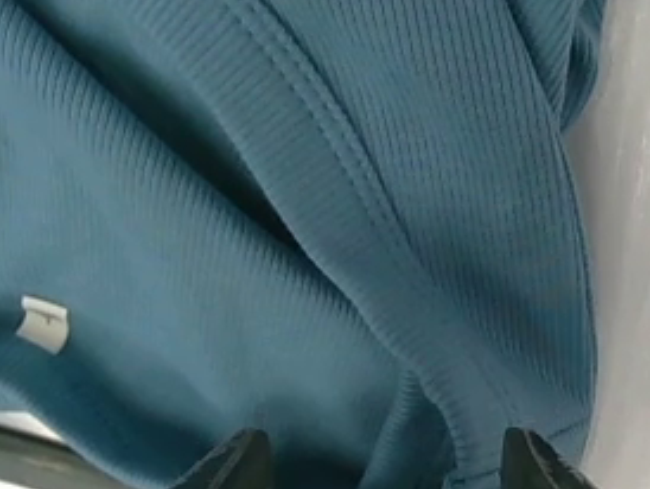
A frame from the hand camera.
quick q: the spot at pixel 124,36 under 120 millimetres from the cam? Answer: Nope
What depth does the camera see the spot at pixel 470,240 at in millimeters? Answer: 169 millimetres
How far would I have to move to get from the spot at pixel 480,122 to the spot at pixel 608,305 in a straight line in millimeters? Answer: 57 millimetres
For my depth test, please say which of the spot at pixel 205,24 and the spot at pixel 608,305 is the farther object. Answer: The spot at pixel 608,305
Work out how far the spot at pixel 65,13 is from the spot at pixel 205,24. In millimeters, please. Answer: 35 millimetres
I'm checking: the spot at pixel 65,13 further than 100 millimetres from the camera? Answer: Yep
